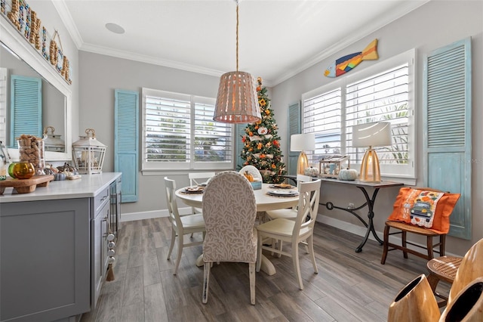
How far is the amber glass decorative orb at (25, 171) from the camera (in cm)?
138.5
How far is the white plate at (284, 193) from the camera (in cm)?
222.9
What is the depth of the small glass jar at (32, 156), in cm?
165.9
